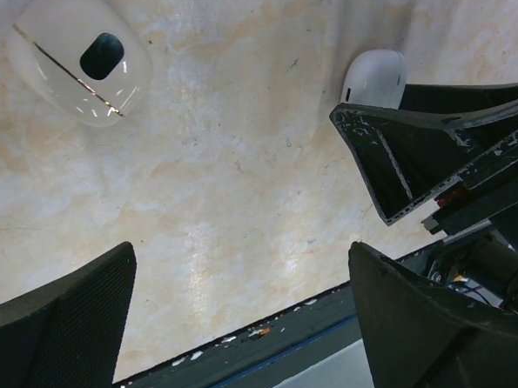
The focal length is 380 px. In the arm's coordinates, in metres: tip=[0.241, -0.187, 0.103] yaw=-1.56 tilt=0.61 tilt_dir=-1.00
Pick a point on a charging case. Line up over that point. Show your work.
Charging case: at (78, 57)
Spot straight below the gripper: (162, 164)
Gap right in the image ≈ -0.037 m
Gap up in the image ≈ 0.066 m
Image right, in the arm's axes = (cos(yaw), sin(yaw)) = (cos(-1.56), sin(-1.56)) = (0.011, -1.000)
Image up, in the arm's axes = (-sin(yaw), cos(yaw)) = (1.000, 0.011)
Move = gap right × image right + gap up × image up = -0.037 × (0.011, -1.000) + 0.066 × (1.000, 0.011) = (0.066, 0.038) m
Target = tip + move = (0.241, -0.187) + (0.066, 0.038) = (0.307, -0.149) m
Length of the move = √(0.066² + 0.038²) = 0.076 m
Lined up before moving (within 0.02 m)? 0.076 ≥ 0.02, so no
